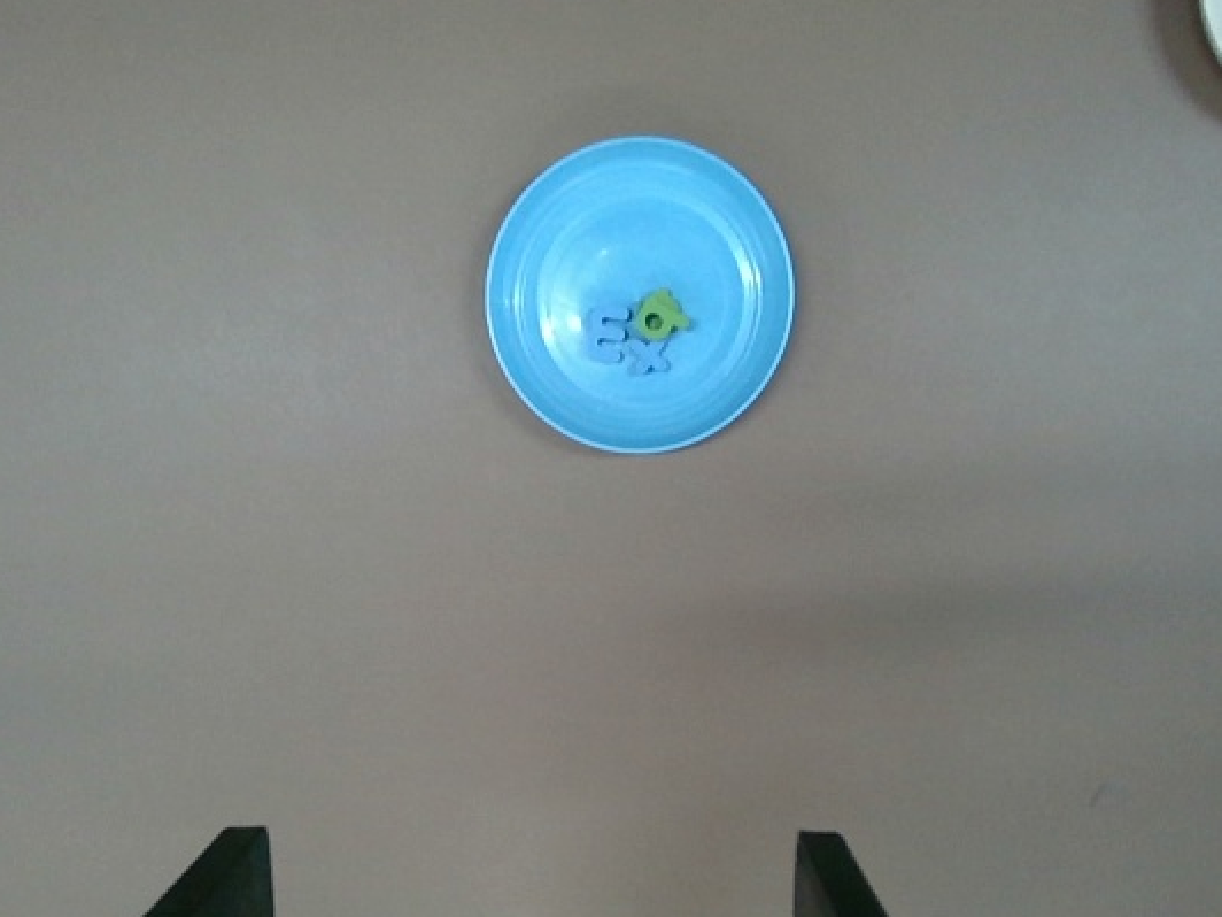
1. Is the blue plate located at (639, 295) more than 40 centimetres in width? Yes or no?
no
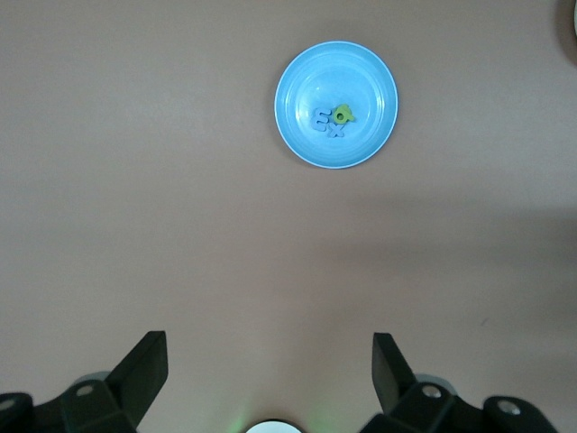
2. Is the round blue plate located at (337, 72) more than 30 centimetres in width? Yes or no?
no
